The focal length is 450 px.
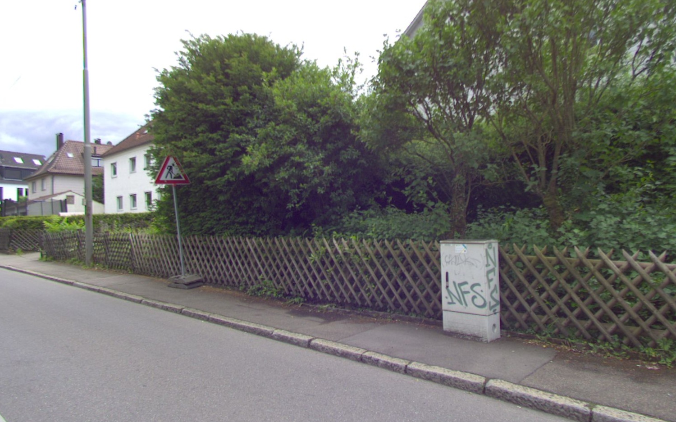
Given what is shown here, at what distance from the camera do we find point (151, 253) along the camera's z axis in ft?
36.8

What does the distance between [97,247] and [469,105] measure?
11.9 metres

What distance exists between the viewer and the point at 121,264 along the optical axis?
40.8ft

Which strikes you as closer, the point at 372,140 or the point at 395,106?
the point at 395,106

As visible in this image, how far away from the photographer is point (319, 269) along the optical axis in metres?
7.62

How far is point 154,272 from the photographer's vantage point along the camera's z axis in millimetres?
11254

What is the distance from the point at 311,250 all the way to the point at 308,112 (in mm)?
2450

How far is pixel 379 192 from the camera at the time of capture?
34.6ft

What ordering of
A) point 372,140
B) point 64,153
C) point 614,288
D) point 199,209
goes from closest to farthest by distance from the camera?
point 614,288 < point 372,140 < point 199,209 < point 64,153

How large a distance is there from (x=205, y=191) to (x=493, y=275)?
6556 millimetres

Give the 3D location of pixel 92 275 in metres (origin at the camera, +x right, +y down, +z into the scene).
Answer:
(-6.76, 1.72, 12.47)

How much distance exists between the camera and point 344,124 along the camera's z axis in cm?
834

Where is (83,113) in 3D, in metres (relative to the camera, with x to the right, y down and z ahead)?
(-7.77, -2.91, 13.84)

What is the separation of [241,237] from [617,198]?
6.61 m

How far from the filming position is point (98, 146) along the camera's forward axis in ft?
188

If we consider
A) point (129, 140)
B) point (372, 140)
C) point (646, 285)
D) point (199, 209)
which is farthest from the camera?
point (129, 140)

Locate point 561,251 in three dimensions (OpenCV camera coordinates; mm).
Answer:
(2677, 468, 5359)

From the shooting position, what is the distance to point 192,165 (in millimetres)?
9215

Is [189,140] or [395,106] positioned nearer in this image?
[395,106]

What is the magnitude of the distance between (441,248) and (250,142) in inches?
155

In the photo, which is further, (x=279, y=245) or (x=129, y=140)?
(x=129, y=140)

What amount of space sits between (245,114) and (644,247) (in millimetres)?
7202

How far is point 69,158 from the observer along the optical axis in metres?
53.2
